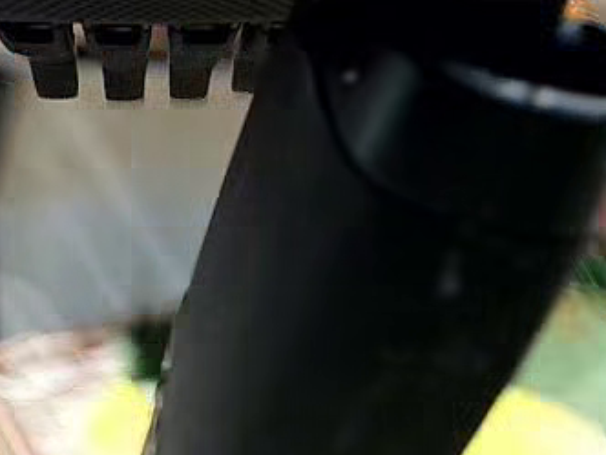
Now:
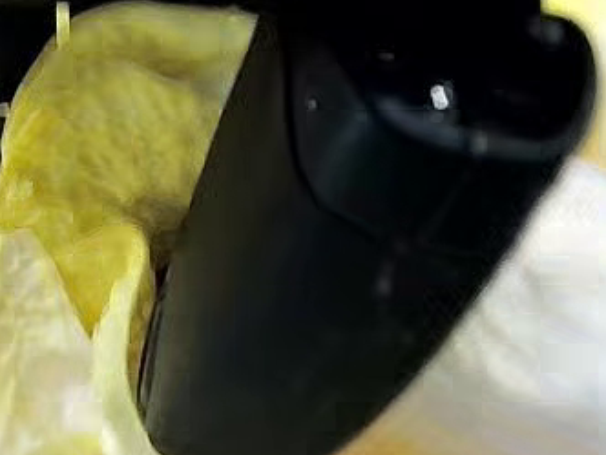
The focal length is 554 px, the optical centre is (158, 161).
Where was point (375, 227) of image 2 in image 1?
on the gripper
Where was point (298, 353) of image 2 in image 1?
on the gripper
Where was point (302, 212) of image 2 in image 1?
on the gripper
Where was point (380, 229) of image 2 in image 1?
on the gripper
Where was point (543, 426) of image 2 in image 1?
out of view
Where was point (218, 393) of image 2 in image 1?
on the gripper
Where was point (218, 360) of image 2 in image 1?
on the gripper
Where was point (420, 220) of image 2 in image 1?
on the gripper
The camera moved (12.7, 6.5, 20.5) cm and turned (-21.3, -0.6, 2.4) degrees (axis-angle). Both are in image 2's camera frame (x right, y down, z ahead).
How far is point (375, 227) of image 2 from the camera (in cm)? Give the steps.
In image 1: it moves with the camera, so can't triangulate
Estimated depth: about 5.6 cm
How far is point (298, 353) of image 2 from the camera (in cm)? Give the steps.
In image 1: it moves with the camera, so can't triangulate
Estimated depth: about 6.8 cm
